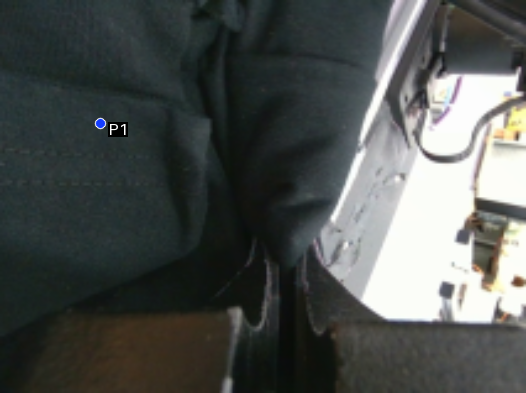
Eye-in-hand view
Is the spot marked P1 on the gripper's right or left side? Left.
